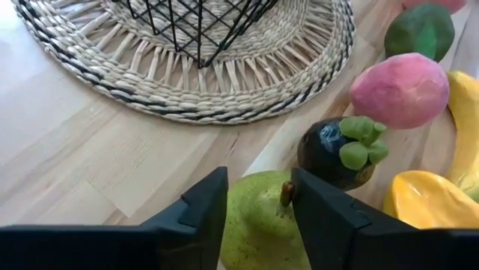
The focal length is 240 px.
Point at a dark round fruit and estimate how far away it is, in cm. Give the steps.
Location: (323, 139)
Opposite edges: (312, 126), (351, 189)
Span in pixels = √((351 − 312)² + (189 − 126)²) = 74 px
True span ≈ 5.8 cm
Depth = focal length × true span ÷ span in pixels = 240 × 5.8 ÷ 74 = 18.8 cm
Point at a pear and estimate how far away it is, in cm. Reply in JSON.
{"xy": [262, 246], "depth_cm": 11.1}
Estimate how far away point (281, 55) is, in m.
0.26
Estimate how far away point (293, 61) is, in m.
0.27
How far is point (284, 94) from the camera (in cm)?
24.6
